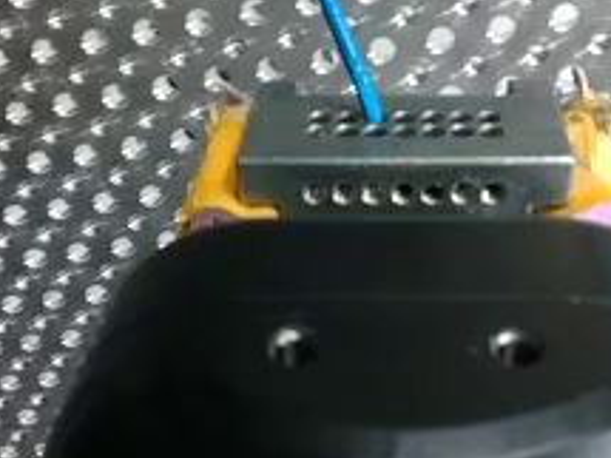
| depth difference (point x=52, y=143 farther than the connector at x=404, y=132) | 21.0 centimetres |
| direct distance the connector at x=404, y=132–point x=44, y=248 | 26.6 centimetres |
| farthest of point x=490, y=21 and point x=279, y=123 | point x=490, y=21 |
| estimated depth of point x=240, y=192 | 12.3 centimetres |
